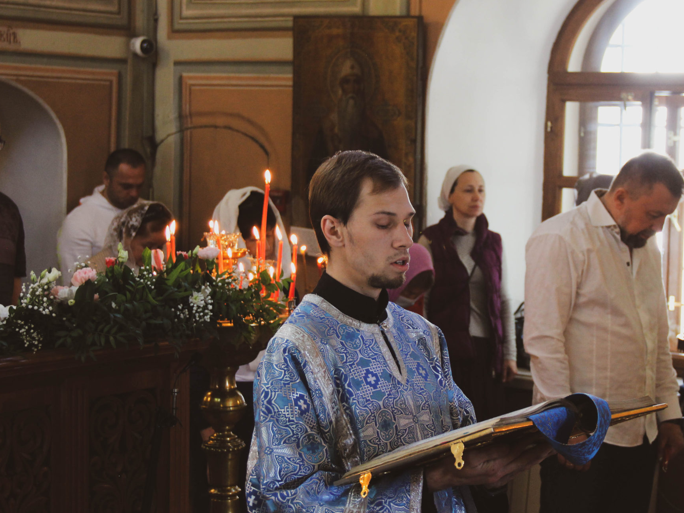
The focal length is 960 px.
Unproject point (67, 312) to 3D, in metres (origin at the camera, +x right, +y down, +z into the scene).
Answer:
(-0.90, 0.18, 3.16)

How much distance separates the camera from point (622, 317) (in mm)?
3386

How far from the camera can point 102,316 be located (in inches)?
124

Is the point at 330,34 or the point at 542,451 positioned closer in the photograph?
the point at 542,451

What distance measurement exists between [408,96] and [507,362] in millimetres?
1828

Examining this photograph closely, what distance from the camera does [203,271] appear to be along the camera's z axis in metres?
3.41

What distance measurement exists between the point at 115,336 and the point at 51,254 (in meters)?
4.39

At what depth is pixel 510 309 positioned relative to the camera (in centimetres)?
539

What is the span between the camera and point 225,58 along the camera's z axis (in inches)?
272

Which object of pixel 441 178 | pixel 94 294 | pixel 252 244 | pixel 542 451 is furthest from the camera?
pixel 441 178

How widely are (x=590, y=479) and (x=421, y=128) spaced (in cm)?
322

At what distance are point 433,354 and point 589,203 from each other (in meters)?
1.58

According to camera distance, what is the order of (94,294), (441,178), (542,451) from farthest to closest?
1. (441,178)
2. (94,294)
3. (542,451)

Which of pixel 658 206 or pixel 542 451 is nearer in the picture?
pixel 542 451

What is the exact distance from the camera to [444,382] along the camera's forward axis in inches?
84.5

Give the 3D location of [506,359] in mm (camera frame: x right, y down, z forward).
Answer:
(916, 574, 5301)

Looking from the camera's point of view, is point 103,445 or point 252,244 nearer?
point 103,445

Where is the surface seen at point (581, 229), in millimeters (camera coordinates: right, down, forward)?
(861, -97, 3420)

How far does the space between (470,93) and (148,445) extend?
11.8ft

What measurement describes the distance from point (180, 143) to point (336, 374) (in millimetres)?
5508

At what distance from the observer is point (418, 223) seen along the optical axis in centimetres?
605

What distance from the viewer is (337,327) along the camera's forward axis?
1.95 m

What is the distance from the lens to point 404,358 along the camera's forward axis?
2.04 meters
